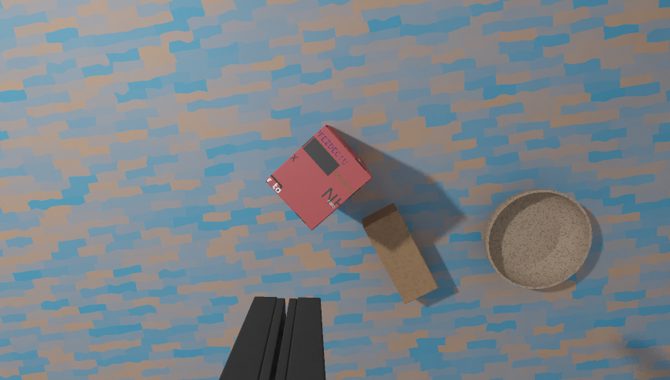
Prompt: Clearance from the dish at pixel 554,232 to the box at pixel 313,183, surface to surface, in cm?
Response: 14

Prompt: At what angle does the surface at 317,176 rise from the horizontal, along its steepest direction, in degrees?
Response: 0

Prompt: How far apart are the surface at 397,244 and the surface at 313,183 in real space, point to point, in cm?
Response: 13

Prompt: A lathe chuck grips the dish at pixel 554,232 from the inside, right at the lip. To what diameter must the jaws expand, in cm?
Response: 10

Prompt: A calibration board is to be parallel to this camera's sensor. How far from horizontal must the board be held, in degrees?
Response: 10

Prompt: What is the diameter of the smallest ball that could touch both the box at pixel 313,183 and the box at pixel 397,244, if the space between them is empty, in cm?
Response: 4

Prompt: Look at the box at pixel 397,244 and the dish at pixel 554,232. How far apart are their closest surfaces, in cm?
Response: 6

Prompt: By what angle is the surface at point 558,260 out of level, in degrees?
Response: 51

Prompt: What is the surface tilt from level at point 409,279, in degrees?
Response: 0

